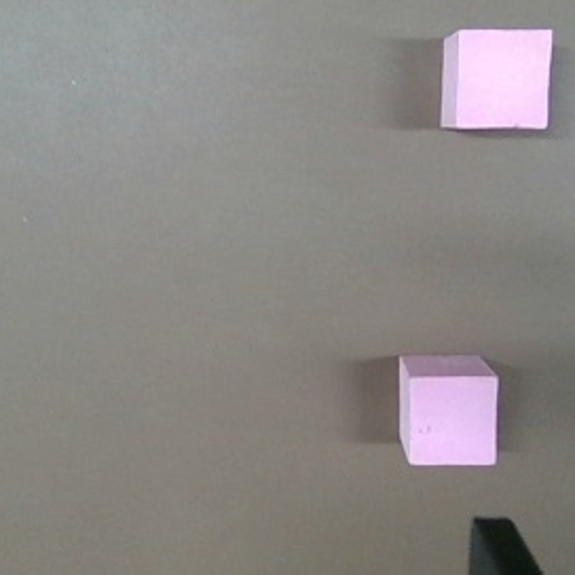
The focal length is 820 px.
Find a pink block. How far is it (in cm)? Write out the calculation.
Location: (497, 70)
Edge pixels: (442, 79), (548, 79)
Apparent size = 548 - 442 = 106 px
Real size ≈ 6.8 cm
Distance from the camera = focal length × real size / apparent size = 820 × 6.8 / 106 = 52.6 cm
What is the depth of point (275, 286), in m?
0.611
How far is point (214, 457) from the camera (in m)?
0.631
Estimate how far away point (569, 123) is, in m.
0.589
